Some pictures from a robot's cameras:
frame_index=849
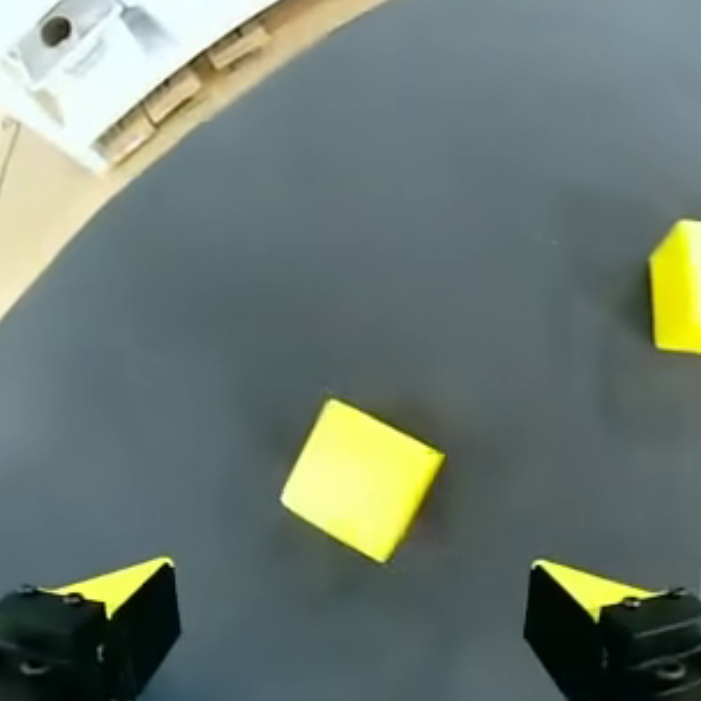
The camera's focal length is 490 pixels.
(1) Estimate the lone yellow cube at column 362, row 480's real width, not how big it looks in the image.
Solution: 3.2 cm
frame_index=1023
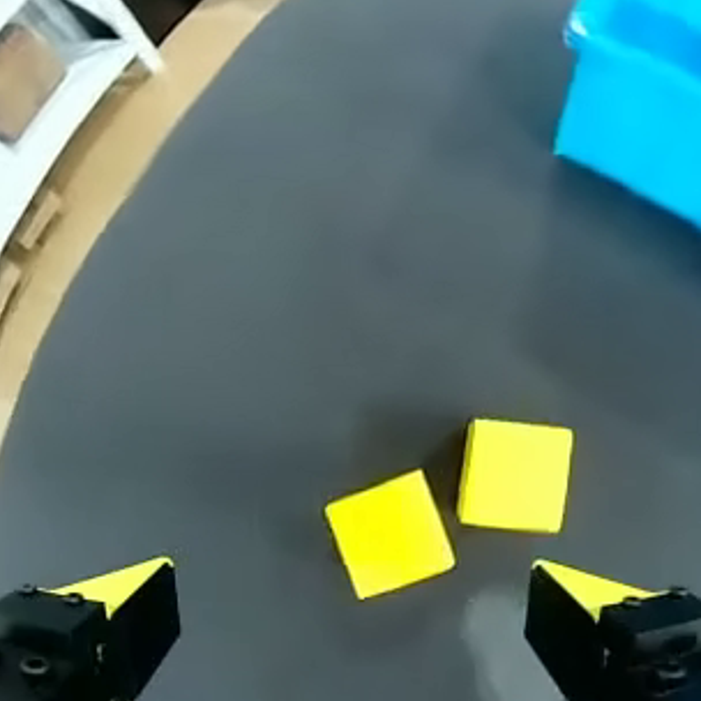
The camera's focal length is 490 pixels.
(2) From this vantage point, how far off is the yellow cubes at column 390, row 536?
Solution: 13.6 cm
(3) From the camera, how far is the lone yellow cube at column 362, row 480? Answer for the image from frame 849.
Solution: 11.7 cm
